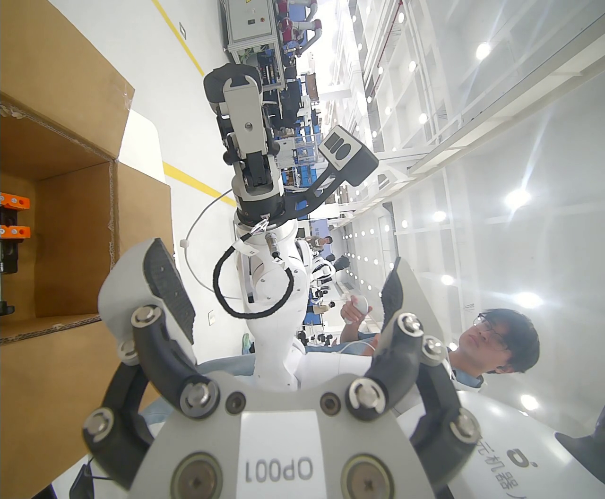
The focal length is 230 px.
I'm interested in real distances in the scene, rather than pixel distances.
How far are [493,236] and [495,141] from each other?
1676mm

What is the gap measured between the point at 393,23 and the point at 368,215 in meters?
4.99

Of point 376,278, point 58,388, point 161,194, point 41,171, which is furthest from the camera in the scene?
point 376,278

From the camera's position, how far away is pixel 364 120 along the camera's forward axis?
697.0cm

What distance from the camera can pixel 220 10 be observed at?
3524 mm

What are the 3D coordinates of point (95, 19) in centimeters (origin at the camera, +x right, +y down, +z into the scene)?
(-108.9, -128.2, 110.1)

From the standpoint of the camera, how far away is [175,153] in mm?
1869

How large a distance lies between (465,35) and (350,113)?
12.948 feet

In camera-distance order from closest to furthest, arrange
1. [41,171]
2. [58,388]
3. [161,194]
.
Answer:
[58,388] → [41,171] → [161,194]

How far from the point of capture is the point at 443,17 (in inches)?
154.15

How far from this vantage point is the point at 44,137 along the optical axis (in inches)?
9.56

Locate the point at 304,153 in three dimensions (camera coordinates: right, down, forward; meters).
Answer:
(0.529, -2.877, 7.079)

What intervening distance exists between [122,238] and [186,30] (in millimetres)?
3135

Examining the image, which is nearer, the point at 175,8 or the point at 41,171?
the point at 41,171

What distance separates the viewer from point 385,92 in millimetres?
6326

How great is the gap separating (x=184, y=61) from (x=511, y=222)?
4988 mm

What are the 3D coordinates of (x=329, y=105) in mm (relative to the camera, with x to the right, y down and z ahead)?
(1430, -4724, 7497)

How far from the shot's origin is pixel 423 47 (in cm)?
452.5

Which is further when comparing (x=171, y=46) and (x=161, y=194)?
(x=171, y=46)

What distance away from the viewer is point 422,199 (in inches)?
224.18

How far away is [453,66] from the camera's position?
405.5 cm

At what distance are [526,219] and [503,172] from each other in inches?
35.29

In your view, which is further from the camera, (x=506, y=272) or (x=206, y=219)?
(x=506, y=272)
